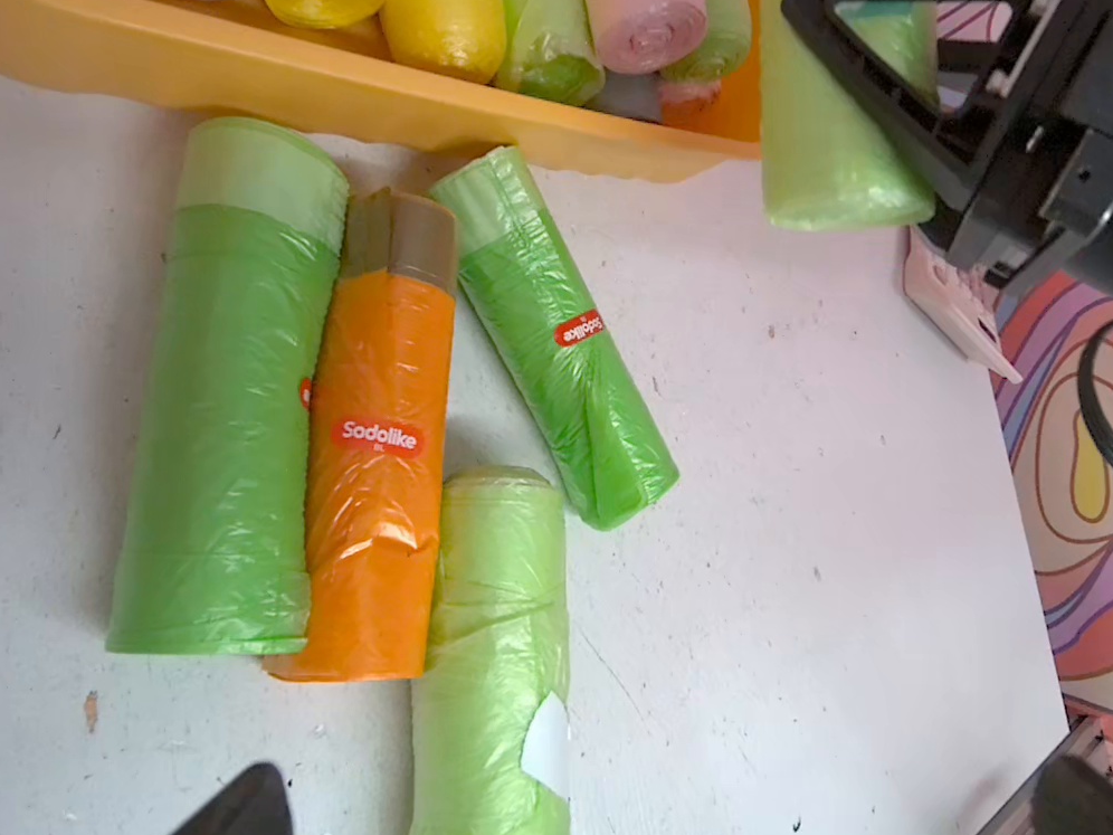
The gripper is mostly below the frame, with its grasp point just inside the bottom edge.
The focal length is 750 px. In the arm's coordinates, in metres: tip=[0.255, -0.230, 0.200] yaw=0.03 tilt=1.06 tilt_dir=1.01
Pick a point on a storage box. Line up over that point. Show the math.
Storage box: pixel (134, 38)
Where the gripper would land: (207, 731)
Error right in the picture ~ -0.063 m
Error up in the picture ~ 0.151 m
Picture right, in the arm's axes = (cos(yaw), sin(yaw)) = (cos(0.03), sin(0.03)) = (1.000, 0.030)
Picture up, in the arm's axes = (-sin(yaw), cos(yaw)) = (-0.030, 1.000)
Move = error right * picture right + error up * picture up = -0.063 * (1.000, 0.030) + 0.151 * (-0.030, 1.000) = (-0.068, 0.149) m
Target = tip + move = (0.255, -0.230) + (-0.068, 0.149) = (0.187, -0.081) m
Distance to move = sqrt((-0.068)**2 + 0.149**2) = 0.164 m
Lined up already (within 0.02 m)? 0.164 >= 0.02, so no
